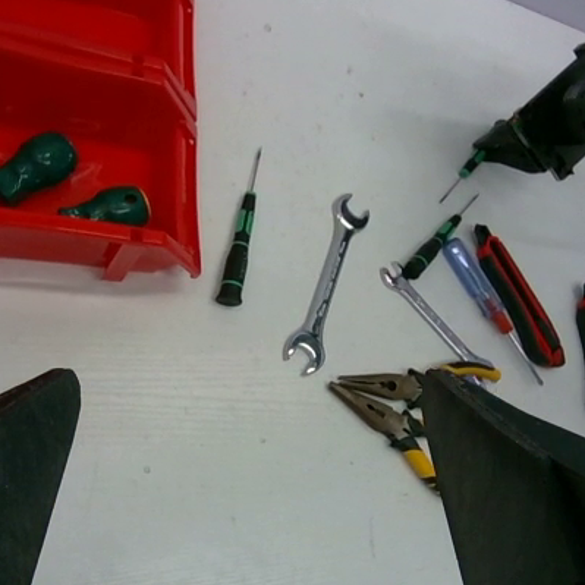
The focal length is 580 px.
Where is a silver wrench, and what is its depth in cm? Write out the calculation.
Location: (395, 280)
Opposite edges: (386, 268), (472, 361)
Size in pixels = √((472 − 386)² + (361 − 268)²) = 127 px
Actual size ≈ 11.6 cm
Depth = focal length × actual size / size in pixels = 580 × 11.6 / 127 = 53.0 cm
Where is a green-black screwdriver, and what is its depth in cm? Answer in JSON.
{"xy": [235, 266], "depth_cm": 42.5}
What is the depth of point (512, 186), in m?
0.610
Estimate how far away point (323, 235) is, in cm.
48.4
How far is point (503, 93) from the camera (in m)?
0.648
